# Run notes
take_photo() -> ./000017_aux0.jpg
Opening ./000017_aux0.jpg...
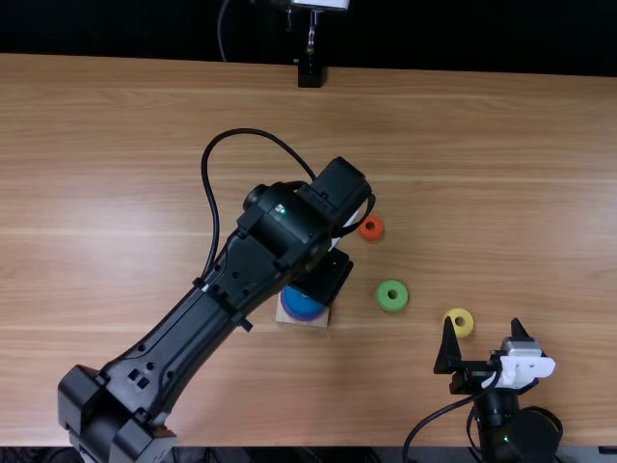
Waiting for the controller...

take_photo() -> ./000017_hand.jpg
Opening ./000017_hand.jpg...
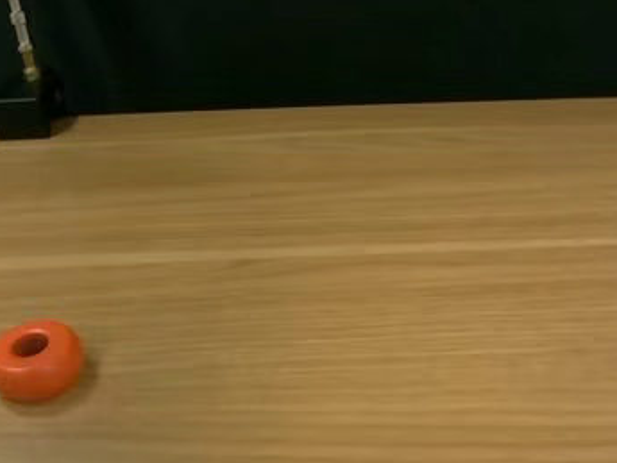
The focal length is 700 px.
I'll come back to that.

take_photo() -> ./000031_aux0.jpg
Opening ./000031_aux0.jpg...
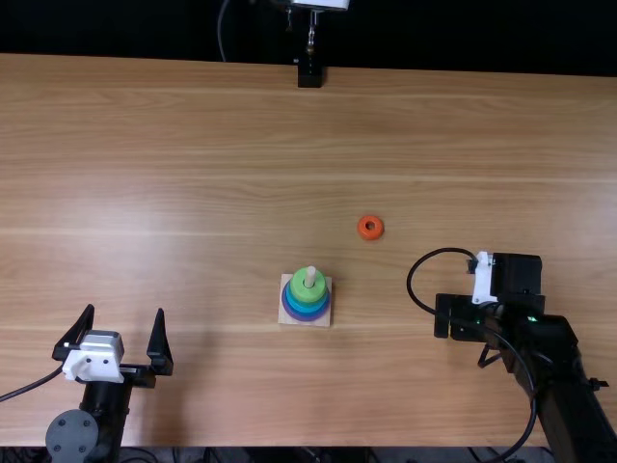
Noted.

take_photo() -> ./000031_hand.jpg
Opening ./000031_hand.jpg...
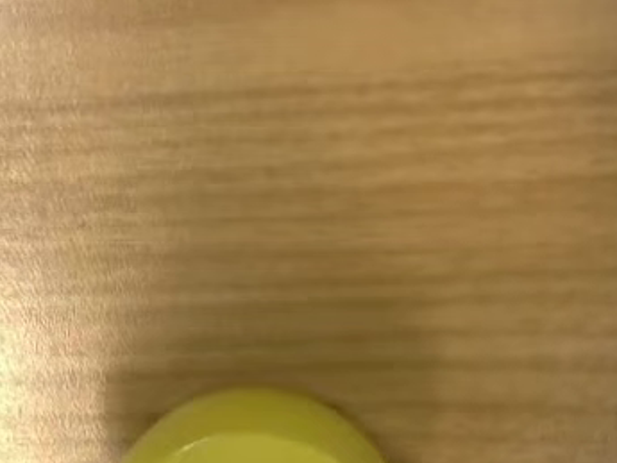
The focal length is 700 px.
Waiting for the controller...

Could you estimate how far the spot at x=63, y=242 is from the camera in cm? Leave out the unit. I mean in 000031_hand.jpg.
12.1

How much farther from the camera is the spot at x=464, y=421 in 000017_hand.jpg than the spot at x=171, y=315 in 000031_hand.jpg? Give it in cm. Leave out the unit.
17.6

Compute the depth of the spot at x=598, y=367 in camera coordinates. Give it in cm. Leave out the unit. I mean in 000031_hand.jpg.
12.2

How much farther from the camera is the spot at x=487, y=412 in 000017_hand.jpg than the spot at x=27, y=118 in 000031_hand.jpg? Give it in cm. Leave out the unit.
18.2

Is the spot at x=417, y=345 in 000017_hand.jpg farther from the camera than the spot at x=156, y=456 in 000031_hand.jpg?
Yes

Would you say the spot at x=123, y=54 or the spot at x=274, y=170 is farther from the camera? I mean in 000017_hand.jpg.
spot at x=123, y=54

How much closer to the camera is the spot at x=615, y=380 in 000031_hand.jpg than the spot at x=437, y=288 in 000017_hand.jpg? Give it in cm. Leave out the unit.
25.8

